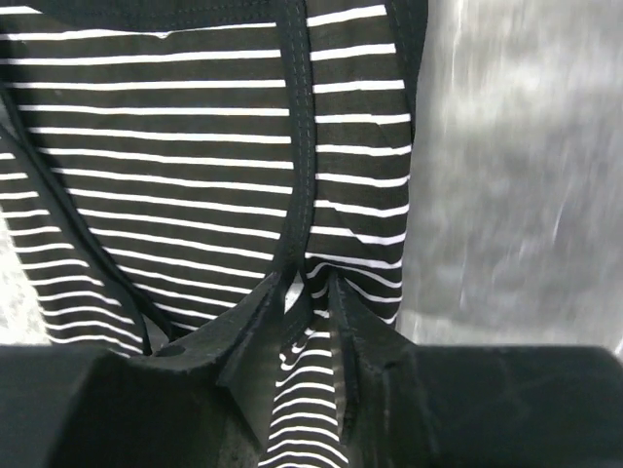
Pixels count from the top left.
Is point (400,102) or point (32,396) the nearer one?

point (32,396)

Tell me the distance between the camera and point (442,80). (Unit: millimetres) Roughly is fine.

112 millimeters

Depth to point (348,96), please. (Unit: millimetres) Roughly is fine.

121 millimeters

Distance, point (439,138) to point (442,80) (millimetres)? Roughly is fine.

17 millimeters

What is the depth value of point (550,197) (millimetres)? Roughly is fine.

114 millimeters

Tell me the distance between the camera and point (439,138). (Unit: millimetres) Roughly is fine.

118 millimeters

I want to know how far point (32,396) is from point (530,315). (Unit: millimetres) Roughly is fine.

139 millimeters

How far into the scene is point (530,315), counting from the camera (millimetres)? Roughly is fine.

130 millimeters

